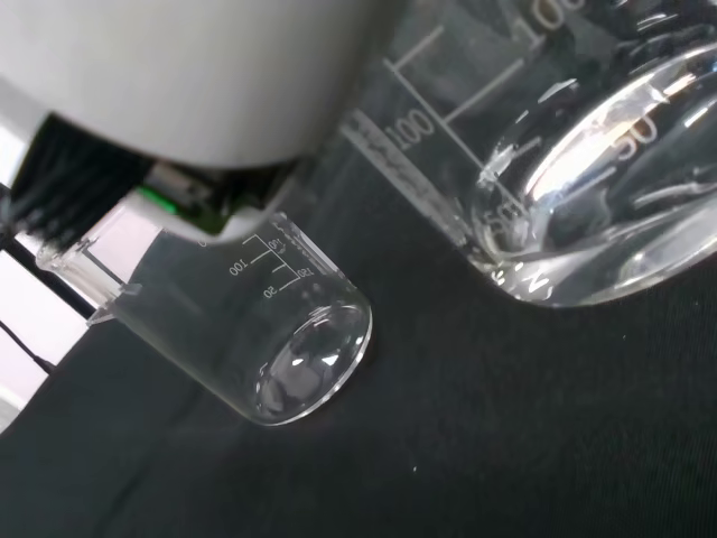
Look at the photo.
In the comparison between the spot at x=236, y=406 and the spot at x=171, y=433, the closer to the camera is the spot at x=236, y=406.
In terms of distance to the camera, between the spot at x=312, y=249 and the spot at x=344, y=198 the larger belongs to the spot at x=344, y=198.
The 3D distance between the spot at x=171, y=433 and the spot at x=312, y=249 comes to 11.2 cm.
The spot at x=244, y=312 and the spot at x=282, y=326 sit about 1.5 cm from each other.
The estimated depth of the spot at x=244, y=312 from the camera is 22.6 cm.
